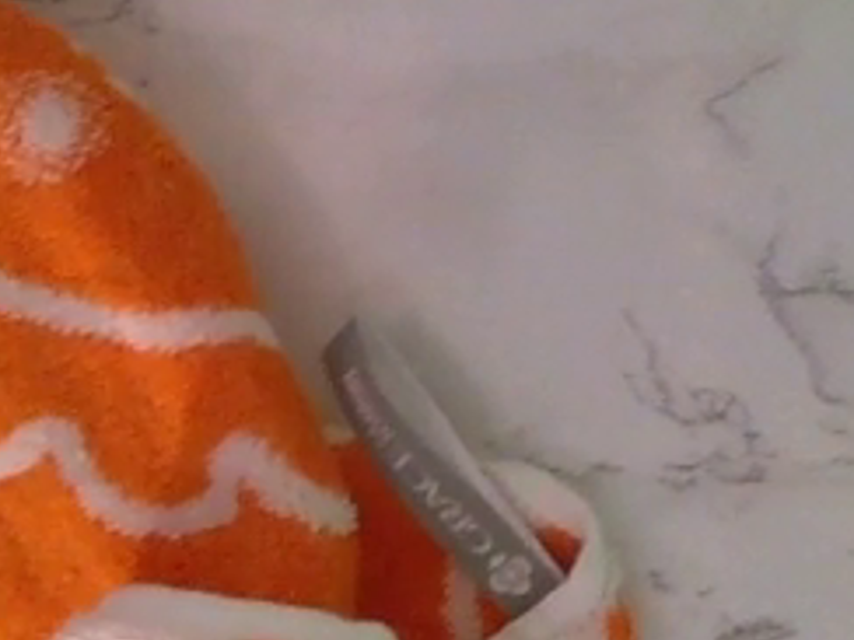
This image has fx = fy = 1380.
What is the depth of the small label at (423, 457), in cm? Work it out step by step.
Physical size ≈ 5.5 cm
Endpoints: (334, 341), (534, 602)
Size in the image = √((534 - 334)² + (602 - 341)²) = 329 px
Distance from the camera = focal length × physical size / size in the image = 1380 × 5.5 / 329 = 23.1 cm
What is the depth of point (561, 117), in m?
0.233
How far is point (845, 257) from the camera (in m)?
0.219
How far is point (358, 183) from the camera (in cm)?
24.5
